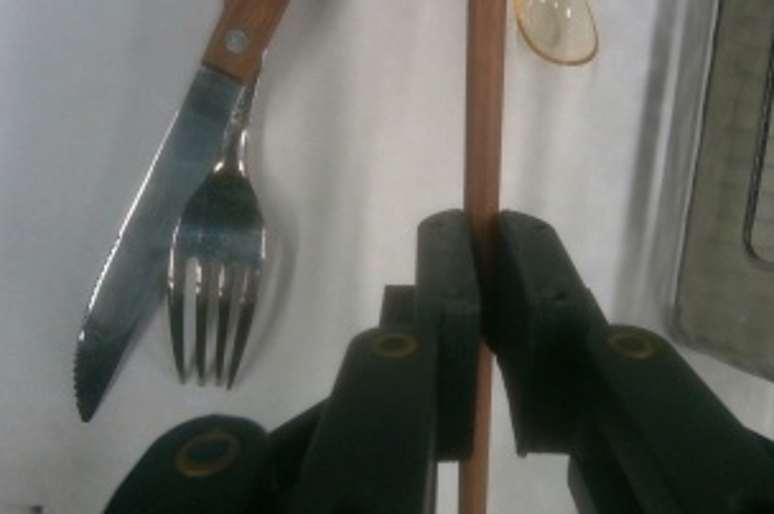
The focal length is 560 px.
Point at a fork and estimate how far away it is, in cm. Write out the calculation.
Pixel: (217, 250)
Opposite edges: (197, 372), (245, 89)
Size in pixels = √((245 - 197)² + (372 - 89)²) = 287 px
Physical size ≈ 8.3 cm
Depth = focal length · physical size / size in pixels = 560 · 8.3 / 287 = 16.2 cm
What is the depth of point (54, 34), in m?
0.15
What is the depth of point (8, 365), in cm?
15.6
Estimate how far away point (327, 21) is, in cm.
17.0
